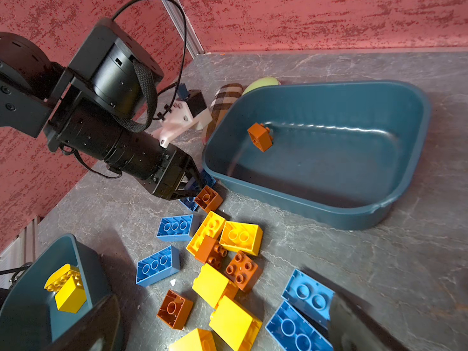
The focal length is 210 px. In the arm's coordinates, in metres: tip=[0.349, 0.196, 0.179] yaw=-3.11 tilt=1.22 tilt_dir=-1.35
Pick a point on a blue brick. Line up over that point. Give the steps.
Blue brick: pixel (307, 347)
Where the gripper would land: (291, 344)
Offset right in the picture ≈ 0.013 m
Offset up in the picture ≈ -0.003 m
Picture right, in the arm's axes = (cos(yaw), sin(yaw)) = (cos(-3.11), sin(-3.11)) = (-1.000, -0.032)
Picture up, in the arm's axes = (-sin(yaw), cos(yaw)) = (0.032, -1.000)
Move = offset right × picture right + offset up × picture up = 0.013 × (-1.000, -0.032) + (-0.003) × (0.032, -1.000) = (-0.013, 0.003) m
Goal = tip + move = (0.349, 0.196) + (-0.013, 0.003) = (0.336, 0.199) m
Distance to move = √((-0.013)² + 0.003²) = 0.013 m
Lined up to begin with (within 0.02 m)? 0.013 < 0.02, so yes
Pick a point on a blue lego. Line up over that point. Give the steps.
Blue lego: pixel (307, 295)
Where the gripper would land: (291, 344)
Offset right in the picture ≈ 0.023 m
Offset up in the picture ≈ 0.037 m
Picture right, in the arm's axes = (cos(yaw), sin(yaw)) = (cos(-3.11), sin(-3.11)) = (-1.000, -0.032)
Picture up, in the arm's axes = (-sin(yaw), cos(yaw)) = (0.032, -1.000)
Move = offset right × picture right + offset up × picture up = 0.023 × (-1.000, -0.032) + 0.037 × (0.032, -1.000) = (-0.022, -0.038) m
Goal = tip + move = (0.349, 0.196) + (-0.022, -0.038) = (0.327, 0.158) m
Distance to move = √((-0.022)² + (-0.038)²) = 0.044 m
Lined up to begin with (within 0.02 m)? 0.044 ≥ 0.02, so no
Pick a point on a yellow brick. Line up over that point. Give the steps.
Yellow brick: pixel (233, 322)
Where the gripper would land: (291, 344)
Offset right in the picture ≈ -0.050 m
Offset up in the picture ≈ 0.018 m
Picture right, in the arm's axes = (cos(yaw), sin(yaw)) = (cos(-3.11), sin(-3.11)) = (-1.000, -0.032)
Picture up, in the arm's axes = (-sin(yaw), cos(yaw)) = (0.032, -1.000)
Move = offset right × picture right + offset up × picture up = -0.050 × (-1.000, -0.032) + 0.018 × (0.032, -1.000) = (0.051, -0.016) m
Goal = tip + move = (0.349, 0.196) + (0.051, -0.016) = (0.400, 0.180) m
Distance to move = √(0.051² + (-0.016)²) = 0.053 m
Lined up to begin with (within 0.02 m)? 0.053 ≥ 0.02, so no
